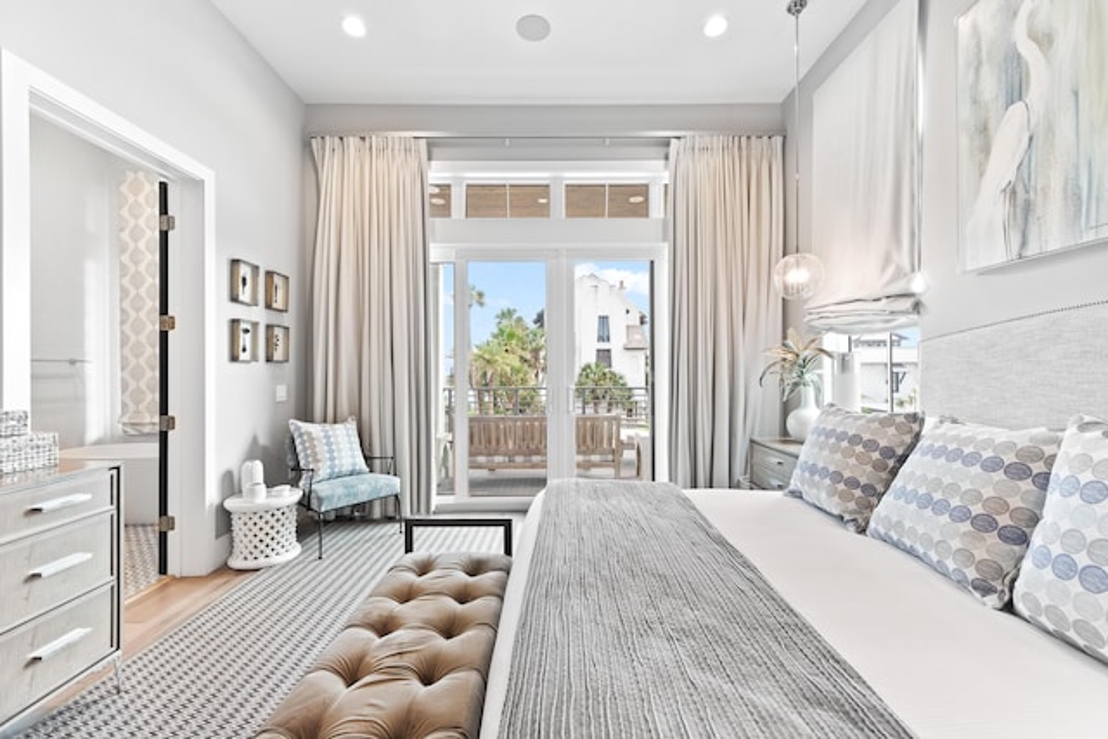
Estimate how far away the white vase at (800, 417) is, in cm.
349.8
